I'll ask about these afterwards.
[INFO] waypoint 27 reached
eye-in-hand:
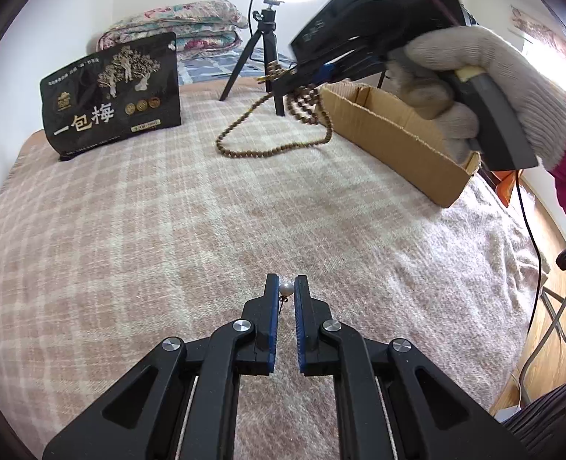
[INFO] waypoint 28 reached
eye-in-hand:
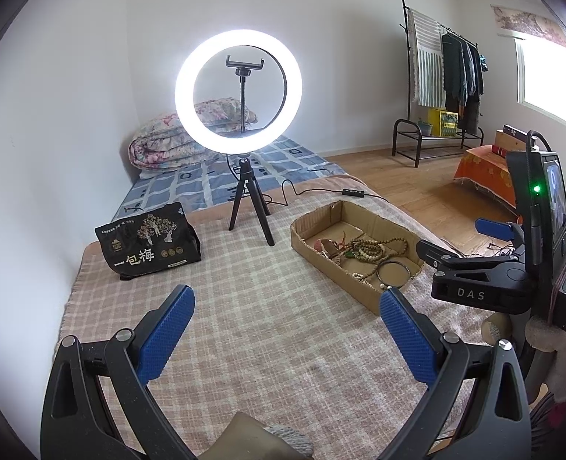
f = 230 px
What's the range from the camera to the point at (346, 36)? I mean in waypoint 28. 1336 mm.
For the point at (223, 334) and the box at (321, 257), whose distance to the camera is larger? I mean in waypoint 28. The box at (321, 257).
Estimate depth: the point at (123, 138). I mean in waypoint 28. 995 mm.
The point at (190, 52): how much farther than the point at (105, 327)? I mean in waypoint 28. 772 mm.
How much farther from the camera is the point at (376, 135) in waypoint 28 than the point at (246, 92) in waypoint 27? 1577 mm.
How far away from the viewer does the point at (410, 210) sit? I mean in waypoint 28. 1155 mm.
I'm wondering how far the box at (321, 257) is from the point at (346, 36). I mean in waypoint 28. 1989 mm.
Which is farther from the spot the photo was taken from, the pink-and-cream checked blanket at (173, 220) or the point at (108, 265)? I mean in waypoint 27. The pink-and-cream checked blanket at (173, 220).
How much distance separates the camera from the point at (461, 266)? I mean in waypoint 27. 186 mm.
